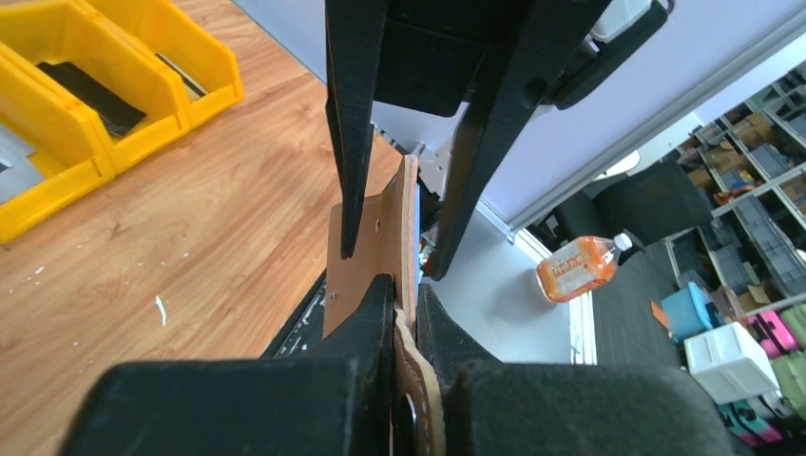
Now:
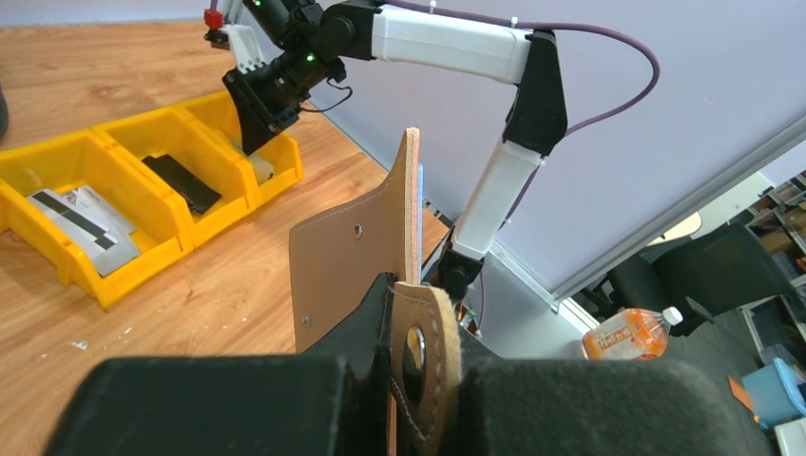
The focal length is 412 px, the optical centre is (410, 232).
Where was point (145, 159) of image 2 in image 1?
[40, 64]
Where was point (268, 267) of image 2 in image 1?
[209, 197]
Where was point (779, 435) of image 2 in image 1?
[687, 347]
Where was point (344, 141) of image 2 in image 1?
[287, 58]
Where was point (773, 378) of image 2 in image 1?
[686, 299]
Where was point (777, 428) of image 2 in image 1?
[686, 341]
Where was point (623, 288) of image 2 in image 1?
[568, 221]
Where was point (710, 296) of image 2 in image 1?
[642, 228]
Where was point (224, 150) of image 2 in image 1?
[144, 56]
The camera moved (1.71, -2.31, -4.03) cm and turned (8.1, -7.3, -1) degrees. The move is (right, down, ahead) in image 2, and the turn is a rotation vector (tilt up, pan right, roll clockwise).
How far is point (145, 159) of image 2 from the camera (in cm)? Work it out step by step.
Same point in image 1: (40, 64)
Lens distortion: small
Corrected for the turn = (40, 64) rotated by (-8.1, 7.3, 1) degrees = (141, 136)
Disparity in y = 136 - 159 = -23 px
Pixels from centre = 136 - 232 = -96 px
Depth = (focal length * move down - pixels from centre * move ahead) / disparity = (412 * (-2.31) - (-96) * (-4.03)) / (-23) = (-951.72 - 386.88) / (-23) = -1338.6 / (-23) = 58.2 cm
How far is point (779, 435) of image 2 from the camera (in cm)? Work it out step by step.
Same point in image 1: (687, 347)
Lens distortion: small
Corrected for the turn = (687, 347) rotated by (-8.1, 7.3, 1) degrees = (787, 436)
Disparity in x = 787 - 779 = 8 px, too small to triangulate
Depth ~ 277.1 cm
